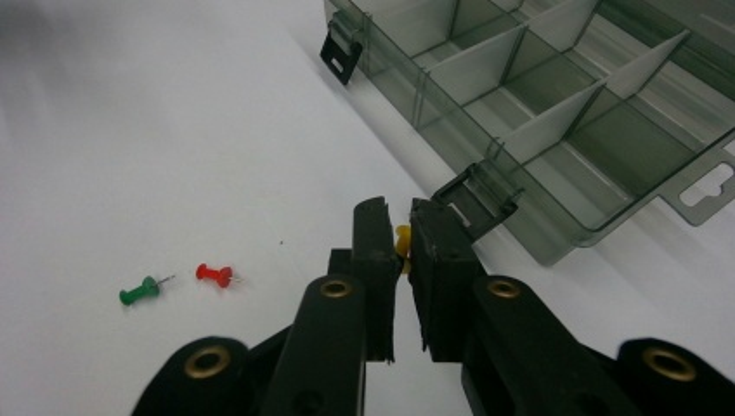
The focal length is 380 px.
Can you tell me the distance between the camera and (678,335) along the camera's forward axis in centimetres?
15.4

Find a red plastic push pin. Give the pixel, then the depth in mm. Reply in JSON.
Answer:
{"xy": [214, 276], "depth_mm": 162}

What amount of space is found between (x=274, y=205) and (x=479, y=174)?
96 mm

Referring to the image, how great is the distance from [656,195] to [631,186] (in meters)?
0.04

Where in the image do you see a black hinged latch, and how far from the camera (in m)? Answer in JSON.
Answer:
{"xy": [481, 203], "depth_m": 0.156}

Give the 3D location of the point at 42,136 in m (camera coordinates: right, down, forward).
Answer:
(-0.178, -0.039, 0.205)

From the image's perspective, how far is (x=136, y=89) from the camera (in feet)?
0.73

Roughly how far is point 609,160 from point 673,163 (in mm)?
30

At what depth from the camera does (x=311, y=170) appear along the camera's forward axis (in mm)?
193

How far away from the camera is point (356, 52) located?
201 mm

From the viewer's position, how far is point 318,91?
22.0 centimetres

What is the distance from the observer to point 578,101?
16.7 cm

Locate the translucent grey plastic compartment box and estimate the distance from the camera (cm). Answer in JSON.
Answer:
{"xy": [557, 113], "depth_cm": 16.3}

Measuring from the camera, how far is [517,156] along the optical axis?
0.585 feet

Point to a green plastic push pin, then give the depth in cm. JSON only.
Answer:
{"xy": [139, 292], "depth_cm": 15.9}

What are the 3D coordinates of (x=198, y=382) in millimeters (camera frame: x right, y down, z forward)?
(-22, 23, 48)

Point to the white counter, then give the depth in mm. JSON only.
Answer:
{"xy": [130, 130], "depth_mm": 206}

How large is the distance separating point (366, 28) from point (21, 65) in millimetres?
217

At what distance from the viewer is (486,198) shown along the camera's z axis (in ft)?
0.51

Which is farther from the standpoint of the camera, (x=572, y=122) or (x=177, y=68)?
(x=177, y=68)

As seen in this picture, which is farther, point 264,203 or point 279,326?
point 264,203

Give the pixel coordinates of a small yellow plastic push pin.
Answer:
(403, 240)

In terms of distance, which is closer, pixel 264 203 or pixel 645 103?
pixel 264 203
